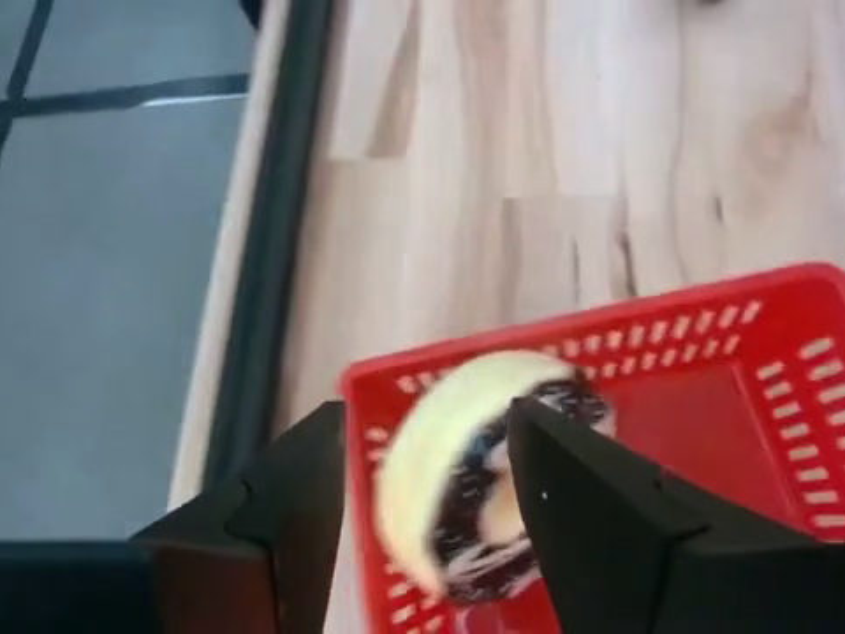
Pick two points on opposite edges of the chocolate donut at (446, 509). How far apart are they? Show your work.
Physical span: about 7.2 cm
Opposite edges: (424, 589), (544, 356)
Span in the image = sqrt((544 - 424)^2 + (589 - 356)^2) = 262 px
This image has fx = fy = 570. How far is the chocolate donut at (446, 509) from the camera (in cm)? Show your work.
Distance = focal length * physical span / span in the image = 570 * 7.2 / 262 = 15.7 cm
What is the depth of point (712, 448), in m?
0.201
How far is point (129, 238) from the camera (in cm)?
141.6
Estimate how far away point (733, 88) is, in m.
0.245
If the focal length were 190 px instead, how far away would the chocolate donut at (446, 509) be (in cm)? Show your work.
Distance = focal length * physical span / span in the image = 190 * 7.2 / 262 = 5.2 cm
